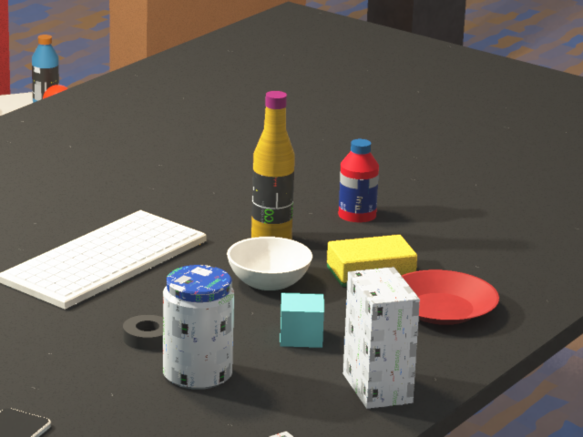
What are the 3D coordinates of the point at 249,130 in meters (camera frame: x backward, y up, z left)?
(-3.442, 0.148, 0.071)

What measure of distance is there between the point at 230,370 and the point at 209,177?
67.3cm

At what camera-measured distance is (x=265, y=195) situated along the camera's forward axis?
298.0cm

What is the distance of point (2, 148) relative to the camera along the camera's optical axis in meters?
3.331

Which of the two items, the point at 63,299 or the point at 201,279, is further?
the point at 63,299

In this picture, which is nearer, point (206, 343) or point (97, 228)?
point (206, 343)

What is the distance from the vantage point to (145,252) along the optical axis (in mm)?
2946

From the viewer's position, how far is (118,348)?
2.711 meters

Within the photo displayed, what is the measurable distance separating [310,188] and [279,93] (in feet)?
1.013

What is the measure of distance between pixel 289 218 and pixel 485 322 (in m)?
0.361

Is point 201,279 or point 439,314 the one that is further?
point 439,314

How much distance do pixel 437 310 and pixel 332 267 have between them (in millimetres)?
186

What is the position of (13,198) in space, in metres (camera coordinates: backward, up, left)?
(-3.151, 0.032, 0.428)

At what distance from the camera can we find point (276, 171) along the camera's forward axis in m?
2.963

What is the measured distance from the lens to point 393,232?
3081mm

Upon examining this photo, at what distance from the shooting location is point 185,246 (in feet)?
9.803

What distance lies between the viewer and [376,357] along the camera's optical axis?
2556 mm
